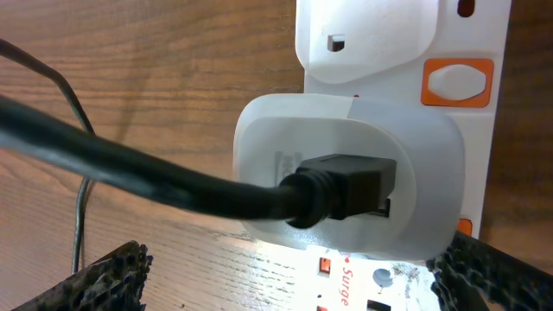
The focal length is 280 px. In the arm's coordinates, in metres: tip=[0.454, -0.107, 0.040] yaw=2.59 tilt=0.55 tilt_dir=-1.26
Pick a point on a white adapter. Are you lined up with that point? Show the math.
White adapter: pixel (346, 130)
Going straight down, the gripper lands at: (317, 215)
Offset right in the image ≈ 0.025 m
Offset up in the image ≈ 0.043 m
Image right, in the arm's axes = (cos(yaw), sin(yaw)) = (cos(2.59), sin(2.59)) = (-0.852, 0.524)
Image up, in the arm's axes = (-sin(yaw), cos(yaw)) = (-0.524, -0.852)
Move = offset right × image right + offset up × image up = 0.025 × (-0.852, 0.524) + 0.043 × (-0.524, -0.852) = (-0.044, -0.024) m
New position = tip + move = (0.454, -0.107) + (-0.044, -0.024) = (0.410, -0.131) m
Distance to move = √((-0.044)² + (-0.024)²) = 0.050 m
Lined up (within 0.02 m)? 0.050 ≥ 0.02, so no
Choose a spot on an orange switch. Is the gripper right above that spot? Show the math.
Orange switch: pixel (458, 82)
Going straight down, the gripper lands at: (317, 215)
Offset right in the image ≈ 0.054 m
Offset up in the image ≈ 0.059 m
Image right, in the arm's axes = (cos(yaw), sin(yaw)) = (cos(2.59), sin(2.59)) = (-0.852, 0.524)
Image up, in the arm's axes = (-sin(yaw), cos(yaw)) = (-0.524, -0.852)
Move = offset right × image right + offset up × image up = 0.054 × (-0.852, 0.524) + 0.059 × (-0.524, -0.852) = (-0.077, -0.022) m
New position = tip + move = (0.454, -0.107) + (-0.077, -0.022) = (0.377, -0.129) m
Distance to move = √((-0.077)² + (-0.022)²) = 0.080 m
Lined up (within 0.02 m)? 0.080 ≥ 0.02, so no
